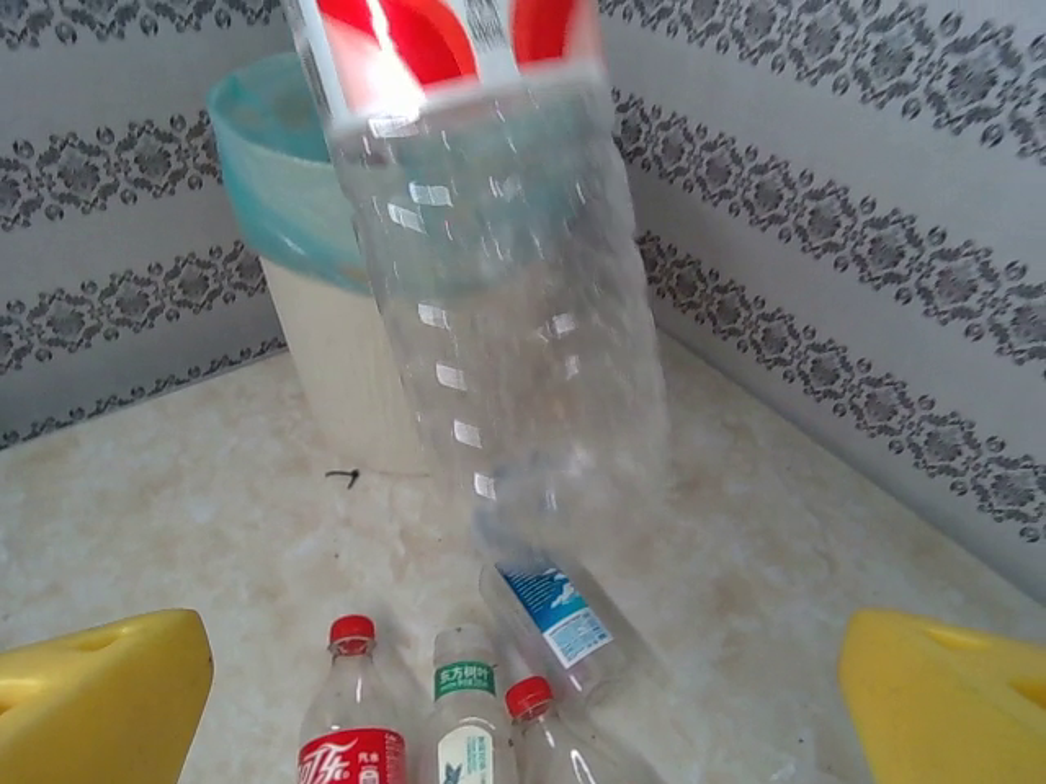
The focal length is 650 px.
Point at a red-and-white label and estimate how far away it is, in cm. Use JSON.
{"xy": [350, 755], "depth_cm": 35.8}
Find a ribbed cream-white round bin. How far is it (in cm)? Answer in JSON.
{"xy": [332, 325], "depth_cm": 46.6}
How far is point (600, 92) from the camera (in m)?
0.131
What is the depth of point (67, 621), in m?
0.467
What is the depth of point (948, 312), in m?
0.514
